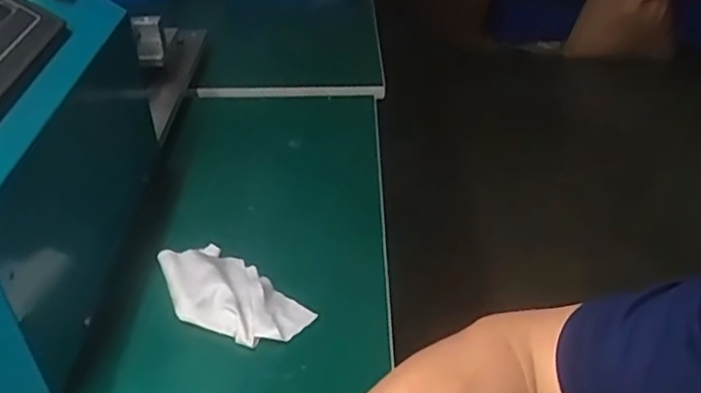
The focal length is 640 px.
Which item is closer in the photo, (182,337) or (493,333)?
(493,333)

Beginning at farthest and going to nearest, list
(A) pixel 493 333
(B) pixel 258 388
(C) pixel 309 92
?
(C) pixel 309 92
(B) pixel 258 388
(A) pixel 493 333

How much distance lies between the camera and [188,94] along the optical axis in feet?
2.565

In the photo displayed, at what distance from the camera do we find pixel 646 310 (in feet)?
1.109

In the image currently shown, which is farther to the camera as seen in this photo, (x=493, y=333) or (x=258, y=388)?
(x=258, y=388)

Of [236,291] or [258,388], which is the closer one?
[258,388]

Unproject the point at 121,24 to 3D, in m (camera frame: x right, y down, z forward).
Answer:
(-0.194, -0.145, 0.540)

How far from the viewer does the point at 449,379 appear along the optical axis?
360 millimetres

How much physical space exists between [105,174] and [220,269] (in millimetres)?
164

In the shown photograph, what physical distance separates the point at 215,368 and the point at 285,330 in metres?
0.056

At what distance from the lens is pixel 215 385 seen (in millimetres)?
441

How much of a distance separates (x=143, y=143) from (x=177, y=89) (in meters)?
0.176

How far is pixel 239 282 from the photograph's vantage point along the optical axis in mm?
504

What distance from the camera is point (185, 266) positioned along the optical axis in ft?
1.645

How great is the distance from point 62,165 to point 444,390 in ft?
1.308

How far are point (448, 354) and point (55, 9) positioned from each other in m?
0.383

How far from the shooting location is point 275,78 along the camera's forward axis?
1.350 m

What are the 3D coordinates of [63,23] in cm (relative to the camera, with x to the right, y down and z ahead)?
(-21.4, -12.9, 47.7)

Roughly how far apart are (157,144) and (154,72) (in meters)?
0.144

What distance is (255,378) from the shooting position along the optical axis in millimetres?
440

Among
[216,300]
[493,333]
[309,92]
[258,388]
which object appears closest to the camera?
[493,333]

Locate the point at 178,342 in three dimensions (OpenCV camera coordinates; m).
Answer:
(-0.126, 0.107, 0.469)

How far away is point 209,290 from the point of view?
1.587ft
